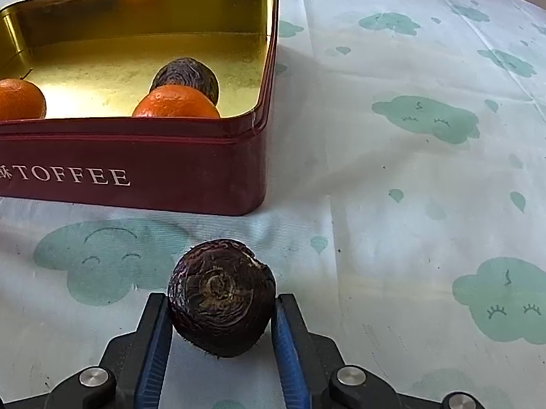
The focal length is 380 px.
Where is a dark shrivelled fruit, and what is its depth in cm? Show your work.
Position in the image: (221, 291)
Edge pixels: (194, 344), (247, 248)
Apparent size = sqrt((247 - 194)^2 + (344 - 248)^2) = 110 px
True size ≈ 3.4 cm
Distance from the camera = focal length * true size / apparent size = 380 * 3.4 / 110 = 11.7 cm
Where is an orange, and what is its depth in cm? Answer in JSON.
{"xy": [12, 99], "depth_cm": 18.6}
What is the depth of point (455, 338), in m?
0.12
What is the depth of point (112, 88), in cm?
23.9
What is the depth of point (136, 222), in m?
0.17
